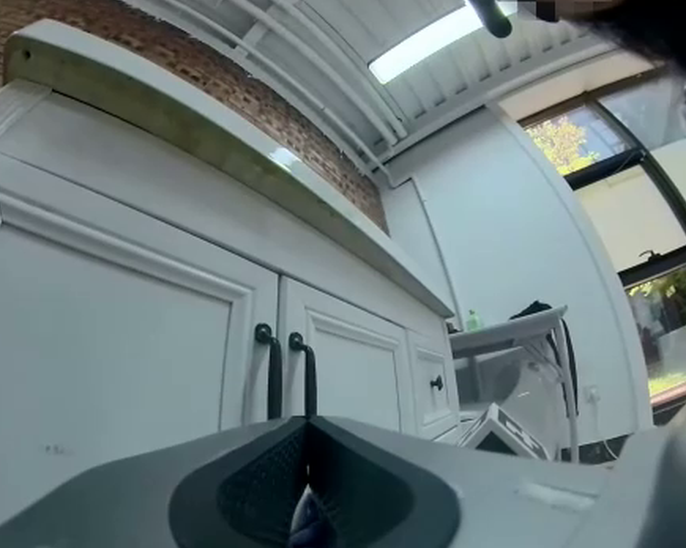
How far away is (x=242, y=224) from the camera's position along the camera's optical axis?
22.8 centimetres

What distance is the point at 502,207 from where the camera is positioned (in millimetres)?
1564

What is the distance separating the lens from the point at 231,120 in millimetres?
206

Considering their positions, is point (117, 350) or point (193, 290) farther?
point (193, 290)

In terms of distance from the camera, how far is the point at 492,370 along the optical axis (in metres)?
1.112

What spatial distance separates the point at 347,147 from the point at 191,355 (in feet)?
7.702

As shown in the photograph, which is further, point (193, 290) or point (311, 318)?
point (311, 318)

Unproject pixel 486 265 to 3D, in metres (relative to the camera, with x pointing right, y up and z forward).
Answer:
(0.950, 0.075, 1.496)

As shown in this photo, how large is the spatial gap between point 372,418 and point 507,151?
7.277ft

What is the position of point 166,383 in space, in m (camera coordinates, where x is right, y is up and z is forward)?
(-0.118, -0.072, 0.123)

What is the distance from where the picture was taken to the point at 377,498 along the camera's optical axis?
0.196 feet

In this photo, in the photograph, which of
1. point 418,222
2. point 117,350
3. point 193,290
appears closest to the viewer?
point 117,350

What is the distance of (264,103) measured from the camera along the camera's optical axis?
1305 mm

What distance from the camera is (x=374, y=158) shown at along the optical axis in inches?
89.93

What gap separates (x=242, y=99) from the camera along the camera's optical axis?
3.727ft

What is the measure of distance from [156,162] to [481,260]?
174.5 cm

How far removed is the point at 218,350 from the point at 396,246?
0.359m

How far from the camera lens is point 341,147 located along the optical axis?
2.044 meters

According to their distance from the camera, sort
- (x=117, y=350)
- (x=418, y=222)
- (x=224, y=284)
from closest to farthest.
(x=117, y=350), (x=224, y=284), (x=418, y=222)

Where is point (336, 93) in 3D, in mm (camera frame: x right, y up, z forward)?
(-18, 1548, 1832)

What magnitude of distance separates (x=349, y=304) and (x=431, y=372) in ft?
1.029

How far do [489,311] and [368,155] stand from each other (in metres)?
1.743

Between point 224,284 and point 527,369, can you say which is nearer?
point 224,284
